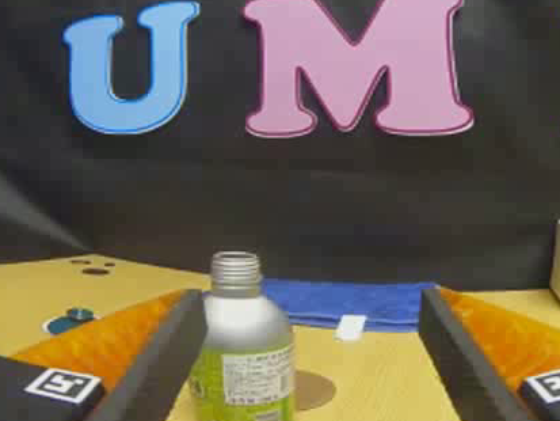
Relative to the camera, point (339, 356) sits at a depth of 0.377 m.
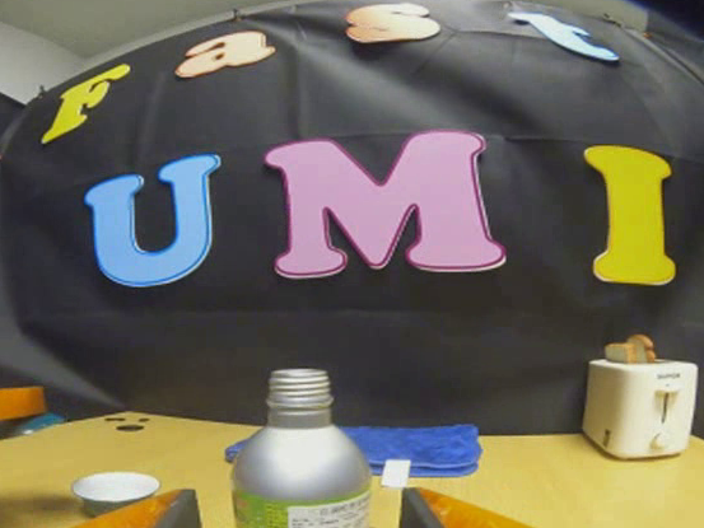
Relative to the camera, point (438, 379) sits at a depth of 0.523 m.
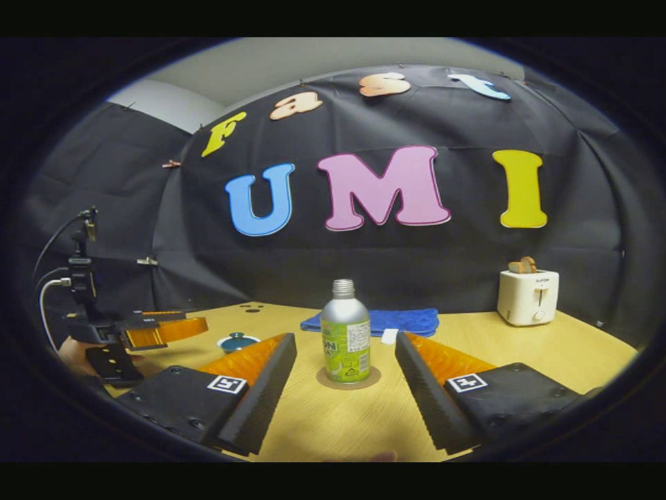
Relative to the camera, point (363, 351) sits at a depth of 0.248 m.
